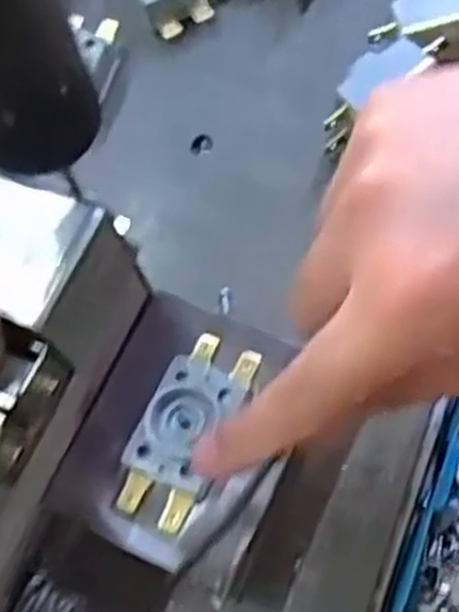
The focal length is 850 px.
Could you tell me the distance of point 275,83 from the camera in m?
0.351

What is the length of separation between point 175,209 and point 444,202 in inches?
6.50

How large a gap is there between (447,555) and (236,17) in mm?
233

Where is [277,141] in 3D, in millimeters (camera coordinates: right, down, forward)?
(20, -66, 343)

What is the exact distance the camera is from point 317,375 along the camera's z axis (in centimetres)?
20.2

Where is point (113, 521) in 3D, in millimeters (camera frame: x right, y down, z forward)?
(-35, 66, 268)

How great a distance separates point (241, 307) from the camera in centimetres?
31.8

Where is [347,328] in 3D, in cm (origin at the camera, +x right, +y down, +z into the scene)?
(2.7, 0.5, 19.5)

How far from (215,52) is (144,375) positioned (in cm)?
15.0

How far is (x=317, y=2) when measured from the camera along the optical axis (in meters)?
0.361

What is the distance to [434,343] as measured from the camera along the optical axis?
0.190 meters

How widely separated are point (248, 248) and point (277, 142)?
0.047 meters

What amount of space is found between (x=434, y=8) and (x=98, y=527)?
0.739 feet

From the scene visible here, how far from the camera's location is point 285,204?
333 millimetres

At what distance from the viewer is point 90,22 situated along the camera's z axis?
376 mm

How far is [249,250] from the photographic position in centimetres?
32.8

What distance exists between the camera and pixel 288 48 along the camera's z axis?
1.164 ft

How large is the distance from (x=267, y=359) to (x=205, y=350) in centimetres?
2.1
